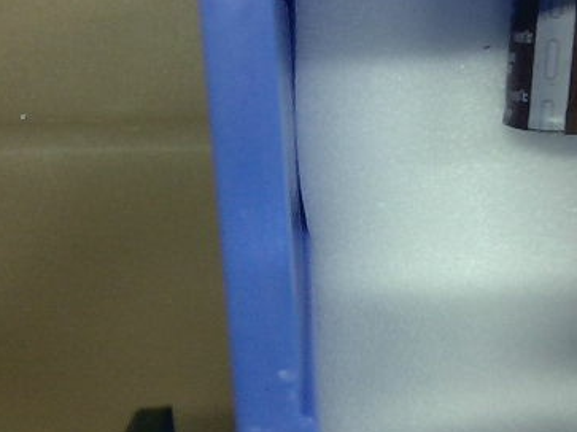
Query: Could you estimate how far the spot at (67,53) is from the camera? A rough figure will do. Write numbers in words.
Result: twenty-six centimetres
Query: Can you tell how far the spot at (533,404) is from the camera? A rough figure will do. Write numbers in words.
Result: twenty-six centimetres
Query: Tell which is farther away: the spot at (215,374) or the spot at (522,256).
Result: the spot at (215,374)
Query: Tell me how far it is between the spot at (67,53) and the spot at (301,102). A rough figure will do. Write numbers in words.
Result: nine centimetres
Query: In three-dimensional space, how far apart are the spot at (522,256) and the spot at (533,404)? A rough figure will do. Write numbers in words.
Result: five centimetres
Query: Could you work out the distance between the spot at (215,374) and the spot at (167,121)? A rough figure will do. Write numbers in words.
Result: ten centimetres
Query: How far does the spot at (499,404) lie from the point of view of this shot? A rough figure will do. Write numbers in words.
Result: twenty-six centimetres
